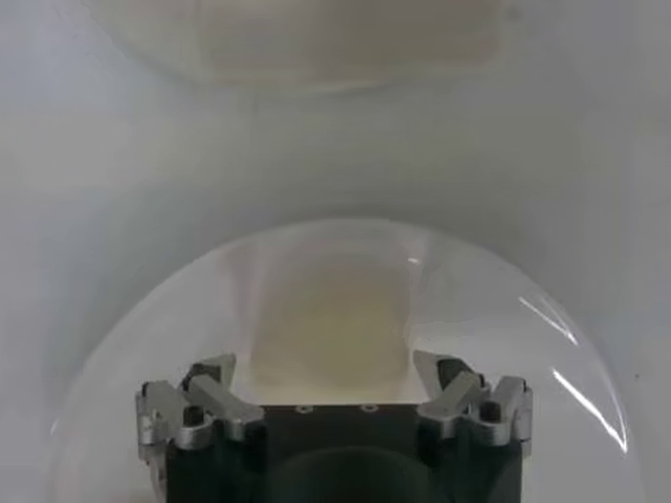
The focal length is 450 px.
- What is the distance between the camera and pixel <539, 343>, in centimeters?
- ~25 cm
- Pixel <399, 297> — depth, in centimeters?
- ~24 cm
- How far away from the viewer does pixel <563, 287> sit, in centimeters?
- ~27 cm
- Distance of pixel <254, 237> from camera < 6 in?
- no
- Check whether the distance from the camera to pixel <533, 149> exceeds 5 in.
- yes
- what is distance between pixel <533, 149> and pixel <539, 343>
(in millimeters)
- ~109 mm
